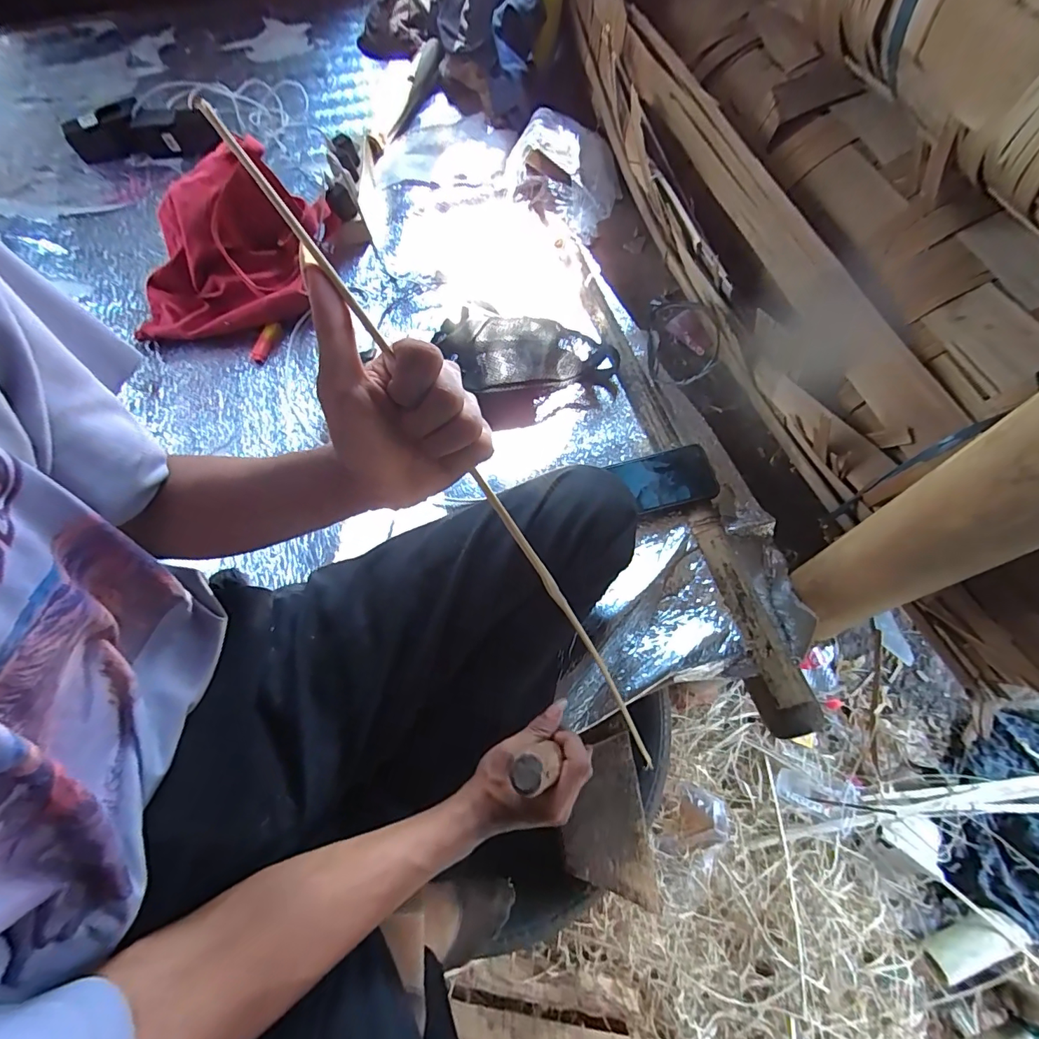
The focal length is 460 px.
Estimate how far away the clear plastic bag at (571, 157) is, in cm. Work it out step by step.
Edge pixels: (518, 139), (614, 205)
True size ~ 21.2 cm
Size in the image = sqrt((614 - 518)**2 + (205 - 139)**2) = 116 px
Distance = focal length * true size / size in the image = 460 * 21.2 / 116 = 84.1 cm
